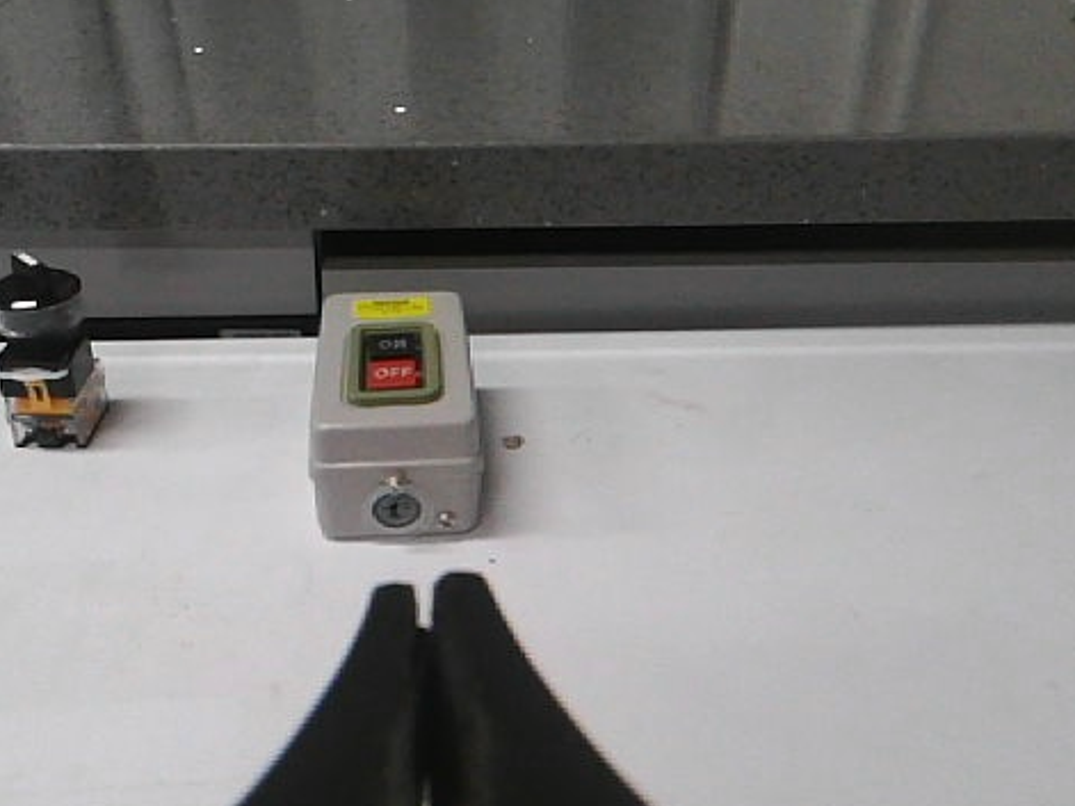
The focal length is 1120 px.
Before I do anything, I need to know how wide the grey box at pixel column 395, row 416 is.
57 mm
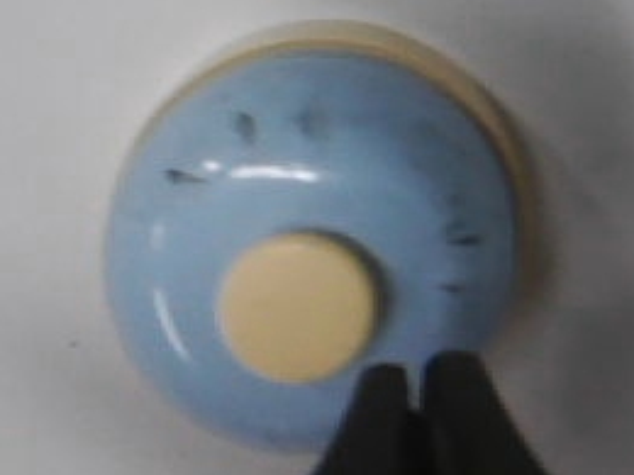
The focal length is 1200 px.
Before I do anything, I need to know how wide the cream button at pixel column 296, row 308 is.
20 mm
